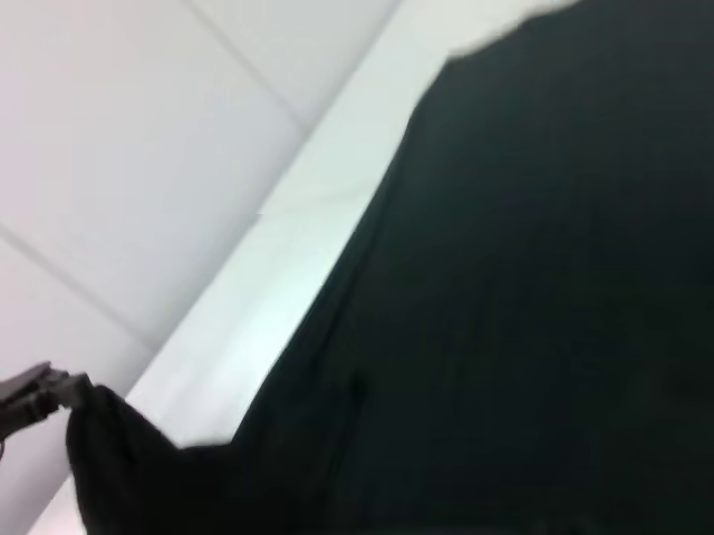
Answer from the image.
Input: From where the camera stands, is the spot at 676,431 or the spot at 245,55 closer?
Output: the spot at 676,431
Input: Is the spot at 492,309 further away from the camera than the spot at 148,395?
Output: no
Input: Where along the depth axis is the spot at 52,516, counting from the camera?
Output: 76.2 cm
